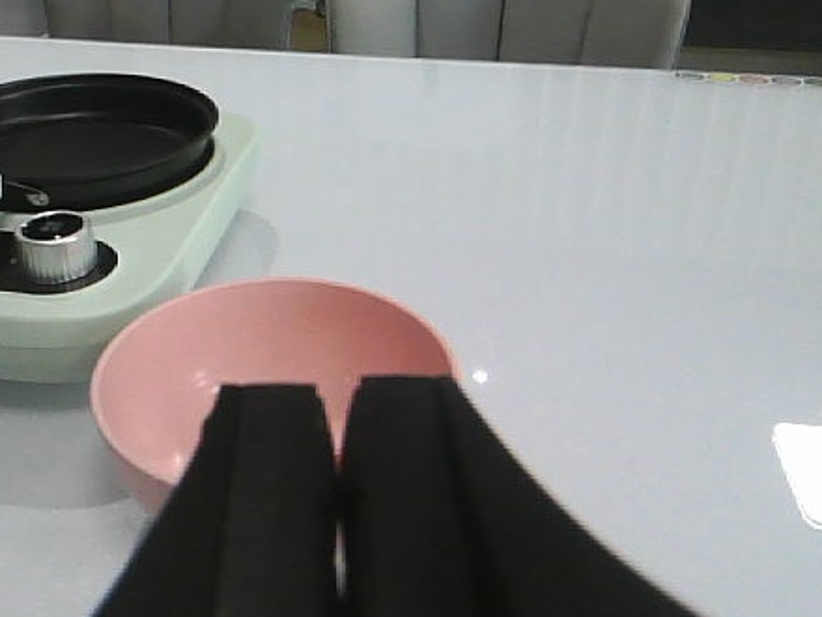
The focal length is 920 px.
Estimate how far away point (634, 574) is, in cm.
7.3
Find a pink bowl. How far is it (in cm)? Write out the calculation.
Position in the image: (269, 330)
Edge pixels: (102, 427), (415, 314)
Span in pixels = √((415 − 102)² + (427 − 314)²) = 333 px
Physical span ≈ 12.9 cm
Distance from the camera = focal length × physical span / span in pixels = 920 × 12.9 / 333 = 35.6 cm
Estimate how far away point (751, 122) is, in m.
0.74
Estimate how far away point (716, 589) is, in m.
0.32
